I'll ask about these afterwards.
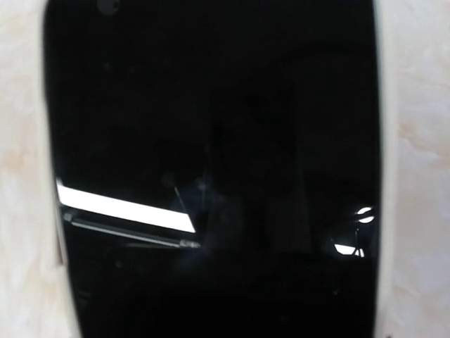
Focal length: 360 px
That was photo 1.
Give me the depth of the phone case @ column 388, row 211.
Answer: 15.4 cm
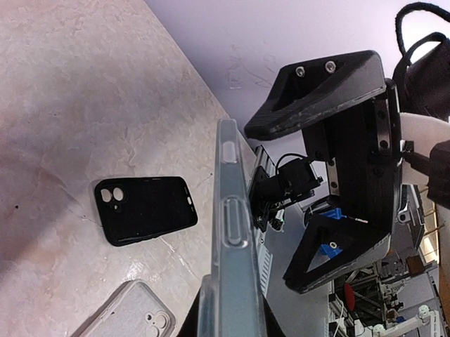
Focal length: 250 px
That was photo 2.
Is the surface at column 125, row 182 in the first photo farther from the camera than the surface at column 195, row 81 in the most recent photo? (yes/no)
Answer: no
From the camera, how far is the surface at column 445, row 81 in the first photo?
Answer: 17.0 cm
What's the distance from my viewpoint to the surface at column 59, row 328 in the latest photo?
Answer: 14.9 cm
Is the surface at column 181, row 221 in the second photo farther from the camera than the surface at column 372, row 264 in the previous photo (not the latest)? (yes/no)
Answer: yes
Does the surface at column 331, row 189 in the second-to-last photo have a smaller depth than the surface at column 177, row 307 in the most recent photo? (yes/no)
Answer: yes
